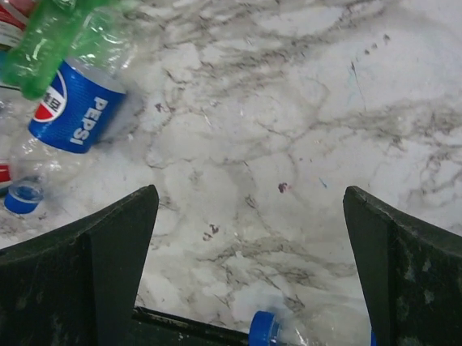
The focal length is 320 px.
Between the blue-capped Pepsi bottle @ (85, 94) and the green bottle @ (31, 66), which sits closer to the tool tip?
[1] the blue-capped Pepsi bottle [2] the green bottle
[1]

